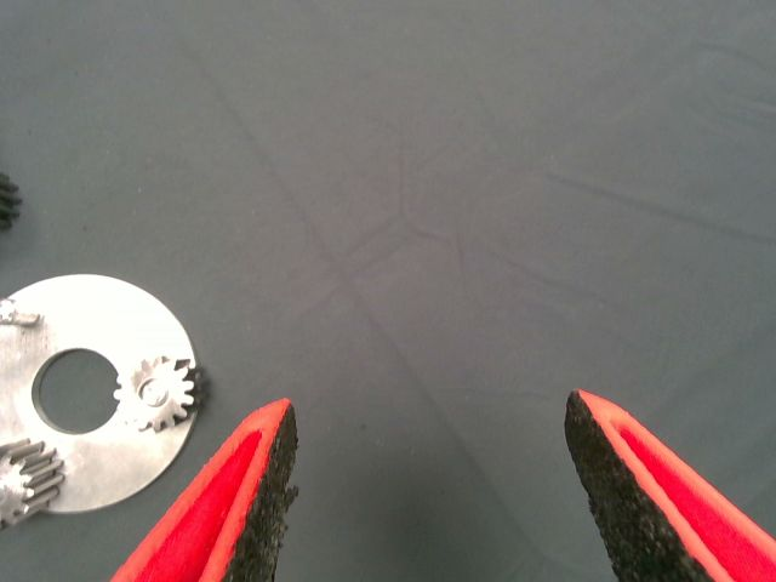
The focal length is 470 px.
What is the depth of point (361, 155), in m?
0.31
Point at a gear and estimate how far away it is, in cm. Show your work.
Location: (152, 397)
Edge pixels: (114, 394), (190, 394)
Size in pixels = 190 − 114 = 76 px
True size ≈ 4.1 cm
Distance from the camera = focal length × true size / size in pixels = 470 × 4.1 / 76 = 25.4 cm
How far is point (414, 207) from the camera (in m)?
0.31
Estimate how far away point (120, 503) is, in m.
0.28
